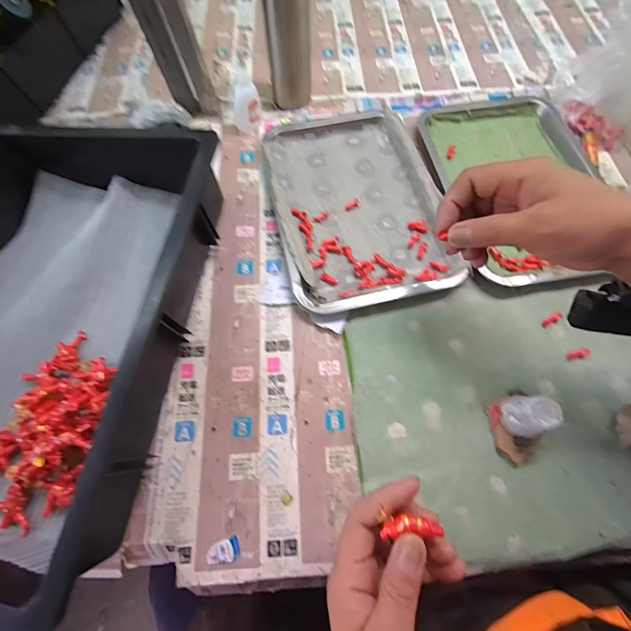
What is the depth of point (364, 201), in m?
0.409
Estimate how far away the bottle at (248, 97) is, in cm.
45.3
